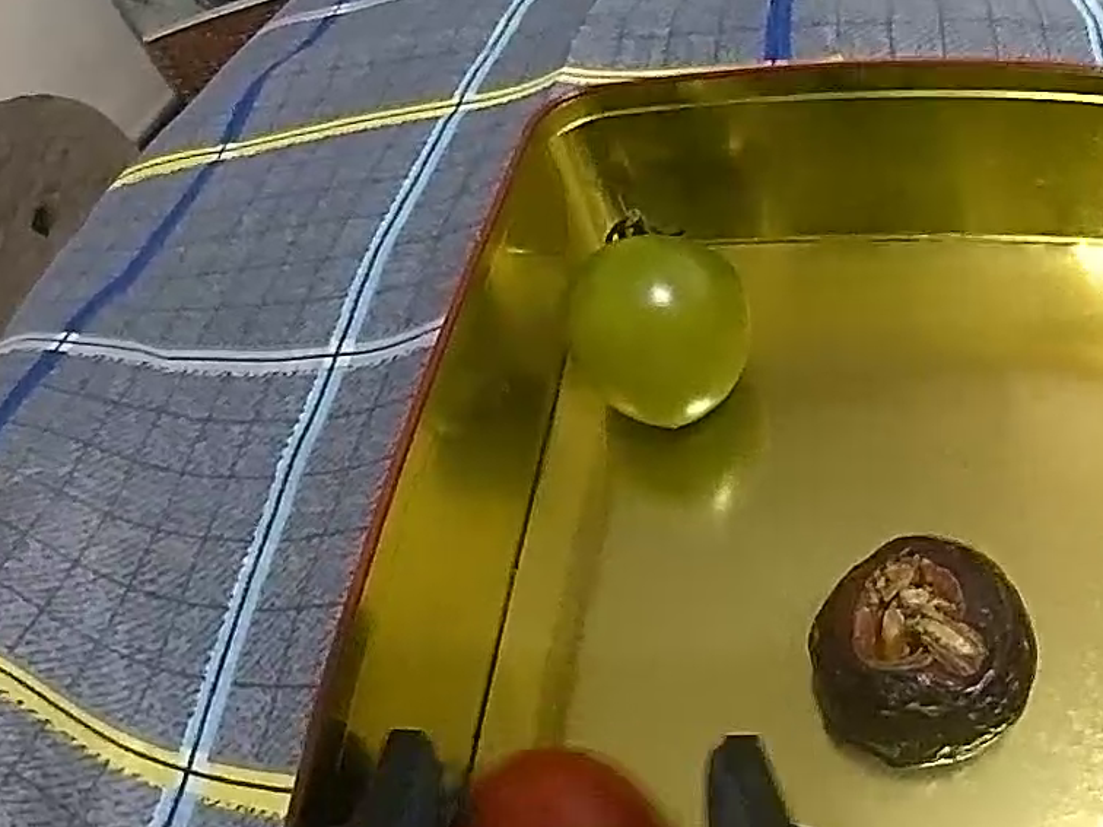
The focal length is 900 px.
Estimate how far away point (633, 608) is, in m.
0.161
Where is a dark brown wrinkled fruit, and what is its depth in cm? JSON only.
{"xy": [924, 639], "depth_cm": 12.1}
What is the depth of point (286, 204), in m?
0.269
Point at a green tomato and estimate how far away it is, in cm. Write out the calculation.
Pixel: (655, 302)
Edges: (658, 235), (658, 425)
Span in the image = 425 - 235 = 190 px
Physical span ~ 3.5 cm
Depth = focal length * physical span / span in the image = 900 * 3.5 / 190 = 16.6 cm
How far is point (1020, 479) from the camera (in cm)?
15.1
